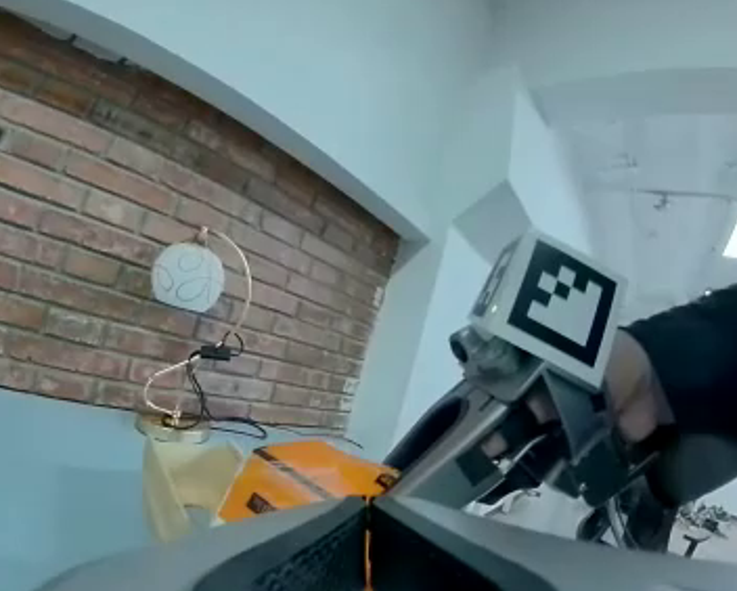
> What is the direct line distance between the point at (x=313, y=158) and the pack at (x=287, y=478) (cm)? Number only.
75.2
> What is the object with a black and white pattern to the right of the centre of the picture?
It is a white cube bearing a square black and white fiducial marker.
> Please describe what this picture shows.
The picture shows a tilted indoor view from a gripper-mounted camera, with the gripper's jaws at the bottom edge, a brick wall on the left, and a person's hand holding a device on the right.
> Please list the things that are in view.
In view are a brick wall, a round white lamp-like object, dark cables, an orange package, a cream-coloured object, a cube with a printed marker, a hand holding a device, and the gripper's jaws.
